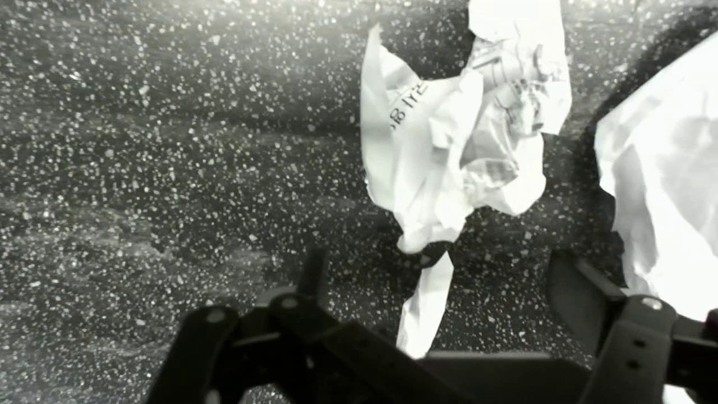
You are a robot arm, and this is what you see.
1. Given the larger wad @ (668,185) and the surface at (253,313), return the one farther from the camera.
The larger wad @ (668,185).
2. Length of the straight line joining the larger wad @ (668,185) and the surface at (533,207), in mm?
About 57 mm.
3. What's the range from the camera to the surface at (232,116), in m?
About 0.199 m.
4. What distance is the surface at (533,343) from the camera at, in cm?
About 23.2 cm.
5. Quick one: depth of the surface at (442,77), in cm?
About 18.5 cm.
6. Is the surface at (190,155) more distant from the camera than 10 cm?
Yes.
